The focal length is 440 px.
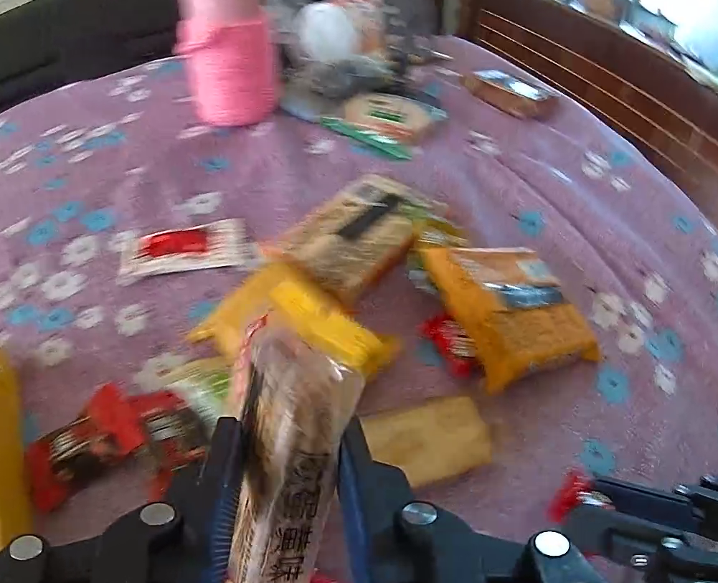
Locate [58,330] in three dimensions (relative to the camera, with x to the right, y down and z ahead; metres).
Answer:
(-0.170, 0.021, 0.209)

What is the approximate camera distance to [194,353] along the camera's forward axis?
0.693ft

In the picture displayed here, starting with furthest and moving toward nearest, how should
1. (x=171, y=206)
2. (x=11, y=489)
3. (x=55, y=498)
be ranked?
(x=171, y=206) → (x=55, y=498) → (x=11, y=489)

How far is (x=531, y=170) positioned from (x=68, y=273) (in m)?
0.364

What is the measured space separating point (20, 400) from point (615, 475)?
311mm

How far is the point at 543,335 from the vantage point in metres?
0.206

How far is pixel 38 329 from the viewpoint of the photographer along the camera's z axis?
0.208 metres

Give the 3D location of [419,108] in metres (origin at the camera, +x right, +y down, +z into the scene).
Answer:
(0.062, -0.173, 0.394)

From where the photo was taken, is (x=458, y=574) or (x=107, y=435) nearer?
(x=458, y=574)

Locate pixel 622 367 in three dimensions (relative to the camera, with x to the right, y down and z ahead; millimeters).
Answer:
(161, 42, 230)

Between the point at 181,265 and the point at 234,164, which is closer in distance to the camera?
the point at 181,265

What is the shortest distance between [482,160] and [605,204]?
0.377ft

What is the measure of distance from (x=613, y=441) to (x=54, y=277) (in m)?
0.343

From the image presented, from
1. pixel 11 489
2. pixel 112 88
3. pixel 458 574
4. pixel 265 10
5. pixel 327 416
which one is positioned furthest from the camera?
pixel 112 88

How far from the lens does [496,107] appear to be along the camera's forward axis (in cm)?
43.7

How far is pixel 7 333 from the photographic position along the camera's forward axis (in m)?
0.202

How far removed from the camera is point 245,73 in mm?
344

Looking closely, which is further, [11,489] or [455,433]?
[455,433]

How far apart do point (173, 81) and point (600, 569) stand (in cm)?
58.1

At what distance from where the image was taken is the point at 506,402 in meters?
0.211

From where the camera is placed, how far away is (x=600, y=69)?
85.4cm

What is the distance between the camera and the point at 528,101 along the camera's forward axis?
1.358ft

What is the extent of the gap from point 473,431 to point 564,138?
345 mm
